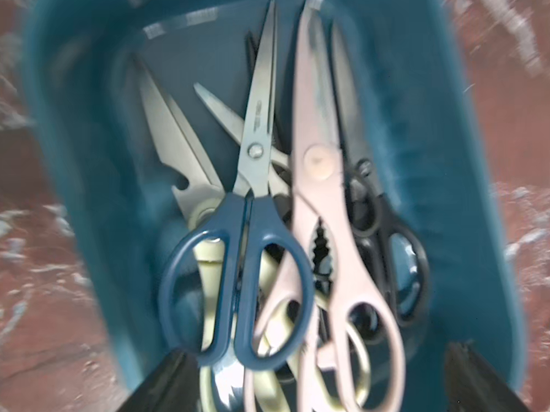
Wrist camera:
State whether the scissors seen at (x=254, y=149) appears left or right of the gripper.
left
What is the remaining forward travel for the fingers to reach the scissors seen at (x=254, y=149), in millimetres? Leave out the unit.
104
